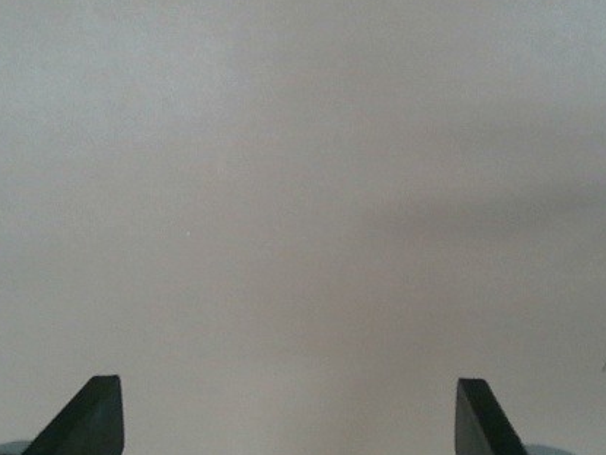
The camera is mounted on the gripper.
<question>what is distance of the spot at (225, 369) to the camera
(Unit: metres)</question>
<answer>0.658 m</answer>
<question>Tell me how far into the scene the spot at (564, 173) sits, measured from the camera. (Unit: metres)</question>
<answer>0.595 m</answer>
<question>Distance from camera to the spot at (554, 126): does it exceed 0.4 m? Answer yes or no.</question>
<answer>Yes</answer>
